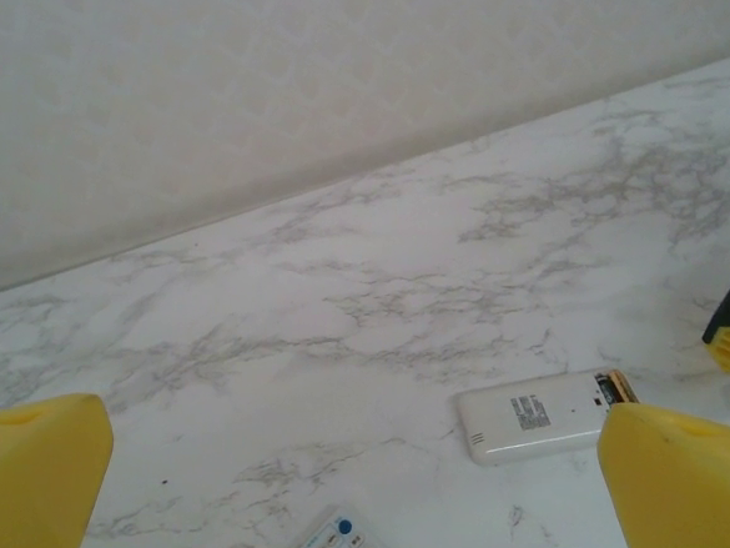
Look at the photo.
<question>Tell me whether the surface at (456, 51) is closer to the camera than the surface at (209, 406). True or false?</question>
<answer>False.</answer>
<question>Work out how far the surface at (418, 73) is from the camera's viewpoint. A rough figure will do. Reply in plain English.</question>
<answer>Roughly 23 inches.</answer>
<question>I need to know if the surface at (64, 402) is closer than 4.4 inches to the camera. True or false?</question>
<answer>True.</answer>
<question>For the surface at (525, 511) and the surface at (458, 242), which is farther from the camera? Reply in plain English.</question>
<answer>I'd go with the surface at (458, 242).</answer>
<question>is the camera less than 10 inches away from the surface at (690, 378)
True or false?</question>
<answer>False.</answer>
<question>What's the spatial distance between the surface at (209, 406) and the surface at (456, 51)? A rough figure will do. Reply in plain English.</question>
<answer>Roughly 19 inches in a straight line.</answer>
